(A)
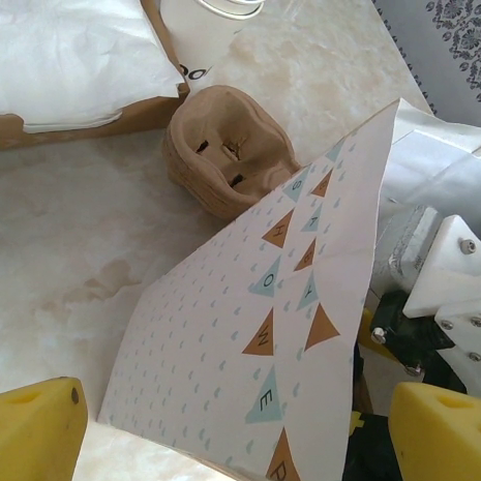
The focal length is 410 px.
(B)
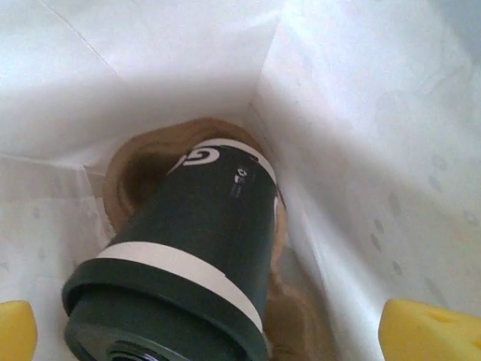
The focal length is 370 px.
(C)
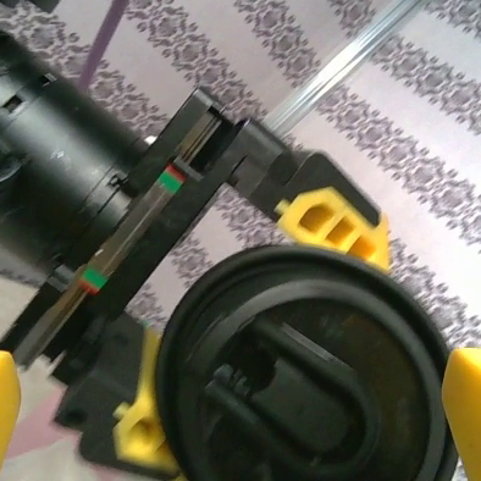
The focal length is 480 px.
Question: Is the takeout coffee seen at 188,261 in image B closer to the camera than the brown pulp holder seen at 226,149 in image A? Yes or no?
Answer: yes

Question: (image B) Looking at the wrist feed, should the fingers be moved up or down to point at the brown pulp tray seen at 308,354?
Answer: down

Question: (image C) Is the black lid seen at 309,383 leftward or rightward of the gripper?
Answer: right

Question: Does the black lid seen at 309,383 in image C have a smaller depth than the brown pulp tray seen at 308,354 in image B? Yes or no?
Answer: yes

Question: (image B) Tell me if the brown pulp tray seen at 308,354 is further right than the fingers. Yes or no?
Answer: yes

